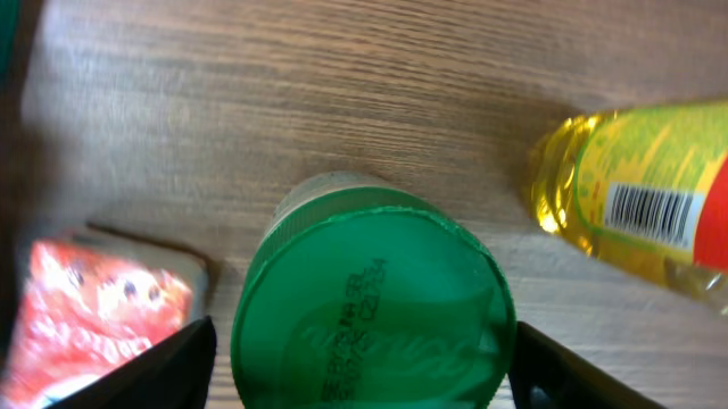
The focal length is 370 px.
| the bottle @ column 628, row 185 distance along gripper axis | 4.2 cm |
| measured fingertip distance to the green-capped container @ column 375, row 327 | 1.8 cm |
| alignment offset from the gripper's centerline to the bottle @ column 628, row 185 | 8.9 cm right, 2.6 cm up |
